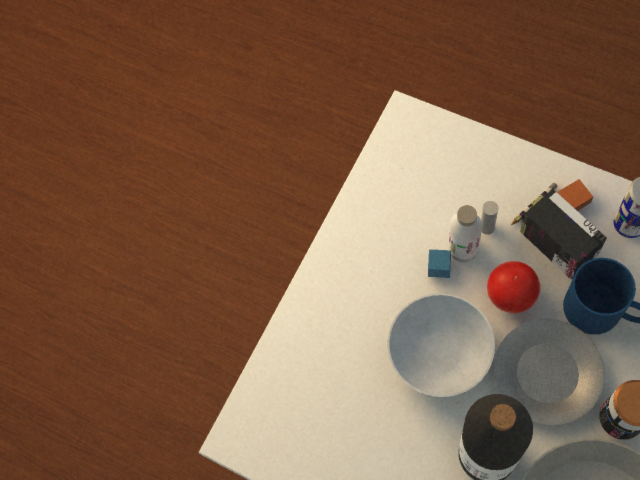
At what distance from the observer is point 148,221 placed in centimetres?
247.9

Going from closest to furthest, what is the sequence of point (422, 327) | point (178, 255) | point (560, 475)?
point (560, 475)
point (422, 327)
point (178, 255)

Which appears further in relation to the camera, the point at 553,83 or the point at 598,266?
the point at 553,83

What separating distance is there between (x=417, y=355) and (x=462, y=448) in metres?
0.21

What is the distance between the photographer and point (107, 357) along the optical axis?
234.8 centimetres

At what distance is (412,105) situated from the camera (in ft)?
5.33

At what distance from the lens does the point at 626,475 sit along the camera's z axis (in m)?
1.35

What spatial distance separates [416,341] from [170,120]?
1.37 m

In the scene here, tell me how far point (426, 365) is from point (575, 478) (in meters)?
0.28

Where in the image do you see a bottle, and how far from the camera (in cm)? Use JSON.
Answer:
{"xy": [494, 437], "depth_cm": 112.8}

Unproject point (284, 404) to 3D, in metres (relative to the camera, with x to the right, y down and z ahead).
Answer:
(-0.057, 0.263, 1.451)

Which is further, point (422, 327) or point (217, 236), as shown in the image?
point (217, 236)

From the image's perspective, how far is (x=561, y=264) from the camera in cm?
146.2

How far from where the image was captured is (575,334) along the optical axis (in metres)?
1.43

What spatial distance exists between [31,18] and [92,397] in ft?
3.98

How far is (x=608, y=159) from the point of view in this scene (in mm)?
2399

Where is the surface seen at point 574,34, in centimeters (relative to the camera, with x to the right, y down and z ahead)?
(71.5, -57.8, 254.9)

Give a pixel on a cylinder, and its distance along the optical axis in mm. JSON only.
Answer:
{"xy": [489, 217], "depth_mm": 1451}

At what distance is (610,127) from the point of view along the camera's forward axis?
2.43m
